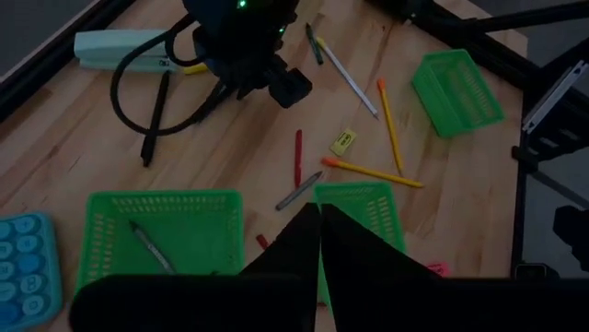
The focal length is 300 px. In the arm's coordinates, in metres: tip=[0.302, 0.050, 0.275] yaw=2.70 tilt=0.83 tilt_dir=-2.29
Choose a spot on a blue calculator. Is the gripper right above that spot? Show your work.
Blue calculator: at (29, 263)
Where the gripper would land: (240, 282)
Gap right in the image ~ -0.206 m
Gap up in the image ~ 0.011 m
Image right, in the arm's axes = (cos(yaw), sin(yaw)) = (cos(2.70), sin(2.70)) = (-0.904, 0.427)
Image up, in the arm's axes = (-sin(yaw), cos(yaw)) = (-0.427, -0.904)
Move = gap right * image right + gap up * image up = -0.206 * (-0.904, 0.427) + 0.011 * (-0.427, -0.904) = (0.182, -0.098) m
Target = tip + move = (0.302, 0.050) + (0.182, -0.098) = (0.484, -0.048) m
Distance to move = sqrt(0.182**2 + (-0.098)**2) = 0.207 m
Lined up (within 0.02 m)? 0.207 >= 0.02, so no
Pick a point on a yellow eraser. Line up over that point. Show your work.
Yellow eraser: at (346, 137)
Where the gripper would land: (240, 282)
Gap right in the image ~ 0.148 m
Gap up in the image ~ 0.215 m
Image right, in the arm's axes = (cos(yaw), sin(yaw)) = (cos(2.70), sin(2.70)) = (-0.904, 0.427)
Image up, in the arm's axes = (-sin(yaw), cos(yaw)) = (-0.427, -0.904)
Move = gap right * image right + gap up * image up = 0.148 * (-0.904, 0.427) + 0.215 * (-0.427, -0.904) = (-0.226, -0.131) m
Target = tip + move = (0.302, 0.050) + (-0.226, -0.131) = (0.076, -0.081) m
Distance to move = sqrt((-0.226)**2 + (-0.131)**2) = 0.261 m
Lined up before the move (within 0.02 m)? 0.261 >= 0.02, so no
